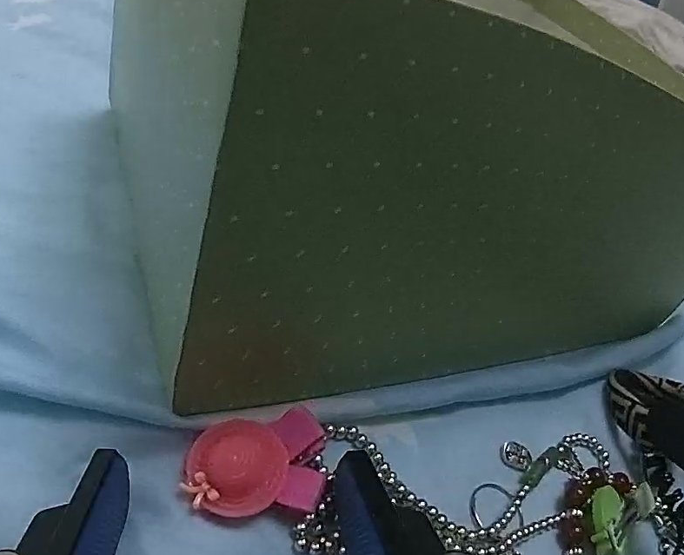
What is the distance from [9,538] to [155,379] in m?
0.056

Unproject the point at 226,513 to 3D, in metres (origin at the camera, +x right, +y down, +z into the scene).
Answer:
(-0.025, 0.054, 0.111)

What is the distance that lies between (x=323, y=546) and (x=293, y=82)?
99 millimetres

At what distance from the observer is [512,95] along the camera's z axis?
0.097m

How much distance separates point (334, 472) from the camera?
0.130 metres

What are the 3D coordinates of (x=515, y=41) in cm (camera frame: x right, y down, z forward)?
(3.4, -4.3, 8.9)

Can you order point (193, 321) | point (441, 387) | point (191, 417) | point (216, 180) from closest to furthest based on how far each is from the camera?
point (216, 180) → point (193, 321) → point (191, 417) → point (441, 387)

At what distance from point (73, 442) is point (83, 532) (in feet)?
0.144

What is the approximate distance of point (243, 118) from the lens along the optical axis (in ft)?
0.249

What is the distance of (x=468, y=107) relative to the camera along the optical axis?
0.309ft

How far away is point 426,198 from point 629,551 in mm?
133

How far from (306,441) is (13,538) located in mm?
73

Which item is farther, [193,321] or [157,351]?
[157,351]

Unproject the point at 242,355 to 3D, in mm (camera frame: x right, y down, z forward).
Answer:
(-22, 18, 118)

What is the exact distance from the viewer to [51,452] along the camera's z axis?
10.8 centimetres

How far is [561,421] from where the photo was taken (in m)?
0.173

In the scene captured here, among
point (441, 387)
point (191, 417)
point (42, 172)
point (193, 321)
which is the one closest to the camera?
point (193, 321)

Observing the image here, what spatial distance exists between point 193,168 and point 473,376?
11.5 centimetres

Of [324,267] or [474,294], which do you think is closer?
[324,267]

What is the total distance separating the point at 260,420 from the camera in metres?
0.133

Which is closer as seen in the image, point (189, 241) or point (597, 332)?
point (189, 241)

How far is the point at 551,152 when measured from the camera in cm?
11.3

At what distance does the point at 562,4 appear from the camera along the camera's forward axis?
0.880ft
